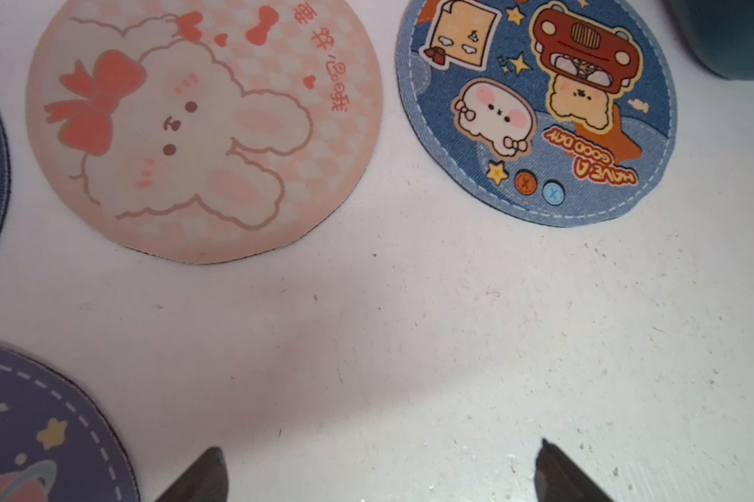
(1) Side of the blue coaster at column 538, row 94 with respect to the end effector: left or right?
Solution: Right.
(2) In the gripper's camera frame: up or down to point at the blue coaster at column 538, row 94?
Solution: Up.
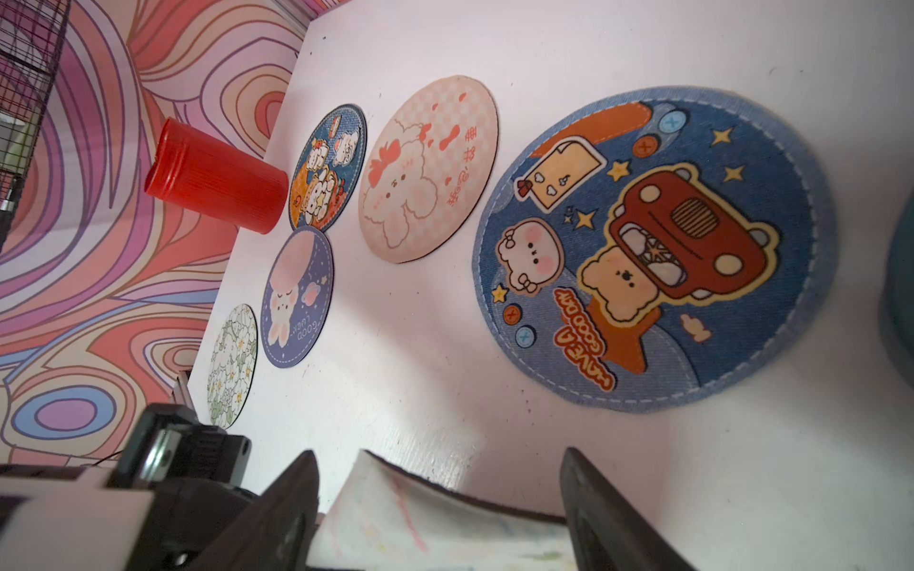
(3) Side of the blue coaster at column 655, row 254 with respect to the end effector: left or right?
Solution: Right.
(4) In the gripper's camera frame: up or down to point at the blue coaster at column 655, row 254?
Solution: Up.
